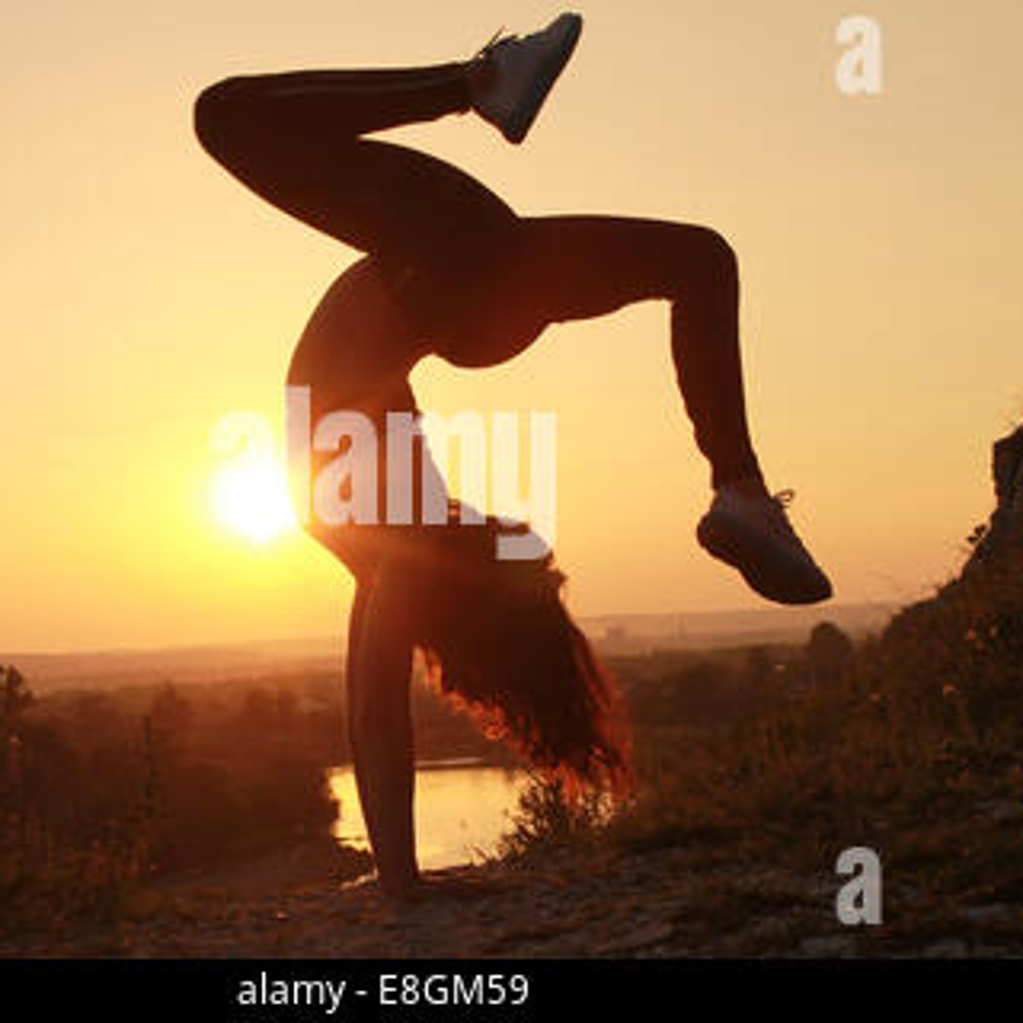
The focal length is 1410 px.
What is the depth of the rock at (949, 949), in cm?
356.6
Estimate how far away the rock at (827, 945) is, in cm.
368.2
